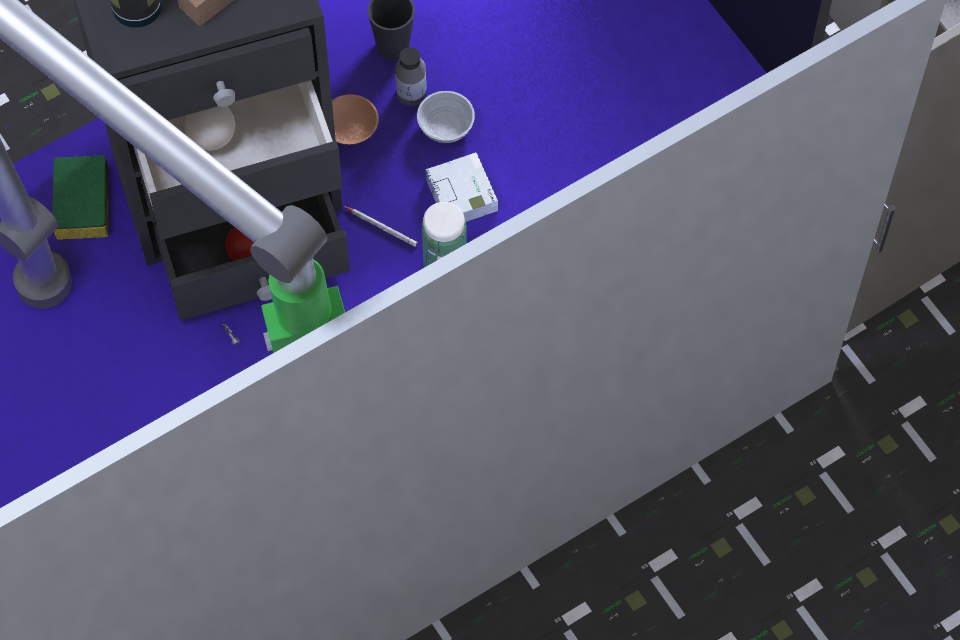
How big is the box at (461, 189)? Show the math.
Physical size ≈ 8.9 cm
Edges: (450, 162), (474, 218)
Size in the image = √((474 − 450)² + (218 − 162)²) = 61 px
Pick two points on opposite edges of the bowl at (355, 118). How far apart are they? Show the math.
Physical size ≈ 7.2 cm
Edges: (353, 95), (358, 142)
Size in the image = √((358 − 353)² + (142 − 95)²) = 47 px
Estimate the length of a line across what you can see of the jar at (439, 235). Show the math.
Physical size ≈ 5.9 cm
Edges: (422, 235), (465, 235)
Size in the image = 465 − 422 = 43 px
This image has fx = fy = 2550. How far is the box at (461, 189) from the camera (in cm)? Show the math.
Distance from the camera = focal length × physical size ÷ size in the image = 2550 × 8.9 ÷ 61 = 372.0 cm
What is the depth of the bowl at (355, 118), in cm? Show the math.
Distance from the camera = focal length × physical size ÷ size in the image = 2550 × 7.2 ÷ 47 = 390.6 cm
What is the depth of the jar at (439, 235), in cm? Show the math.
Distance from the camera = focal length × physical size ÷ size in the image = 2550 × 5.9 ÷ 43 = 349.9 cm
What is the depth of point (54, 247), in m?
3.600
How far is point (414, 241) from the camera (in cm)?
359.8
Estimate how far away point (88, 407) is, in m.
3.492
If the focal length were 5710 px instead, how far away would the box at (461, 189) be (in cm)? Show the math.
Distance from the camera = focal length × physical size ÷ size in the image = 5710 × 8.9 ÷ 61 = 833.1 cm
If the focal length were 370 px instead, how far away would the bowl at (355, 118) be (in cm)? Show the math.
Distance from the camera = focal length × physical size ÷ size in the image = 370 × 7.2 ÷ 47 = 56.7 cm
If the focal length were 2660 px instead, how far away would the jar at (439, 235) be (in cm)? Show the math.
Distance from the camera = focal length × physical size ÷ size in the image = 2660 × 5.9 ÷ 43 = 365.0 cm
